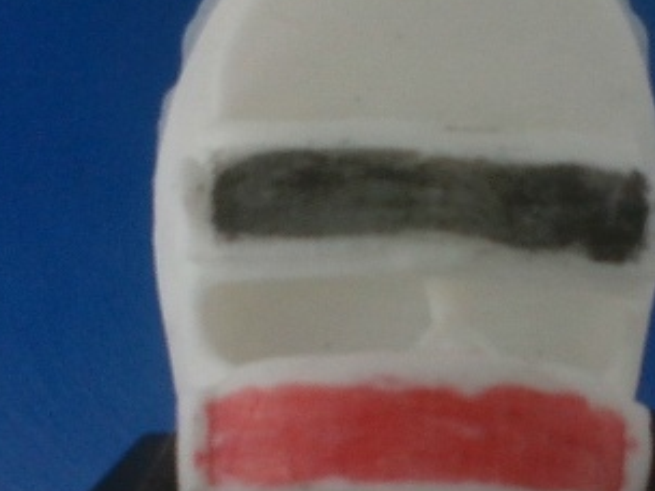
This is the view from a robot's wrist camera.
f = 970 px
camera depth of the spot at [240, 93] ... 9.2cm
camera depth of the spot at [93, 321] ... 17.1cm
camera depth of the spot at [403, 356] ... 8.7cm
camera depth of the spot at [233, 253] ... 9.0cm
camera depth of the spot at [313, 479] ... 8.7cm
camera depth of the spot at [248, 175] ... 9.0cm
the spot at [653, 265] camera depth ... 16.1cm
3D dist the spot at [313, 479] to the spot at [653, 265] ... 9.4cm
